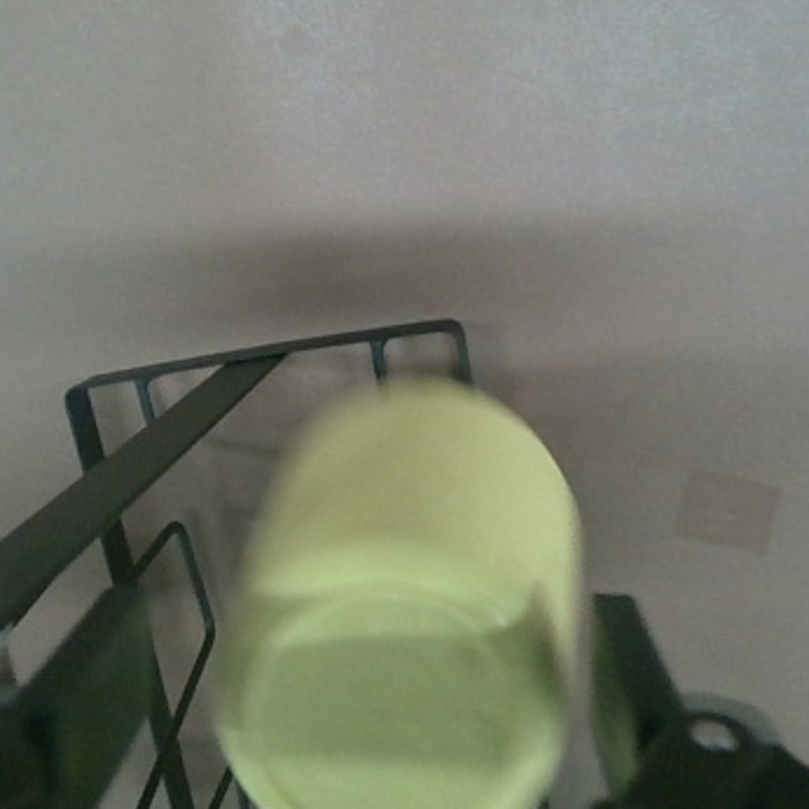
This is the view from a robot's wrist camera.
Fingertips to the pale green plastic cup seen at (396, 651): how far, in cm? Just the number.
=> 1.9
